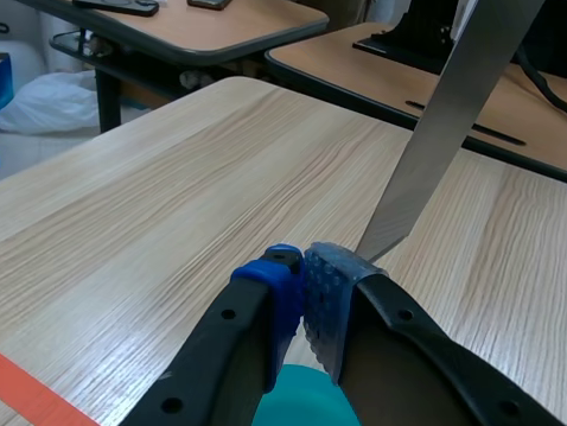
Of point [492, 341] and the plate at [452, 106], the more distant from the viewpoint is point [492, 341].
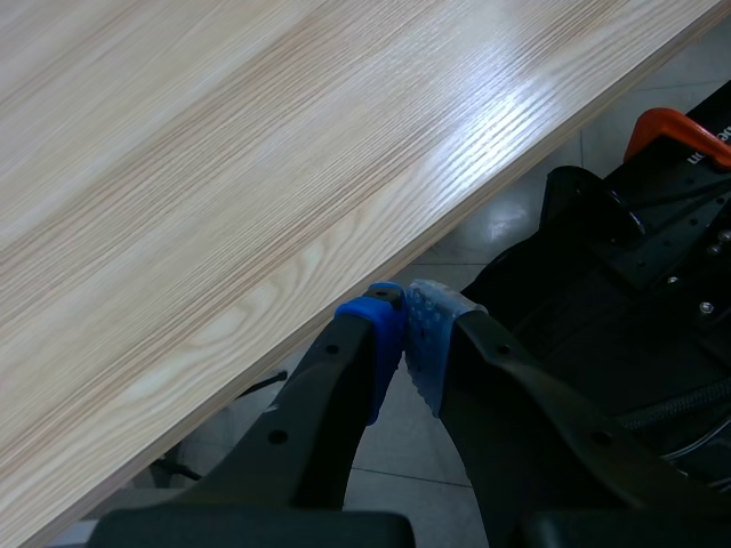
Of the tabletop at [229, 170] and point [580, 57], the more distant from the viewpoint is the tabletop at [229, 170].
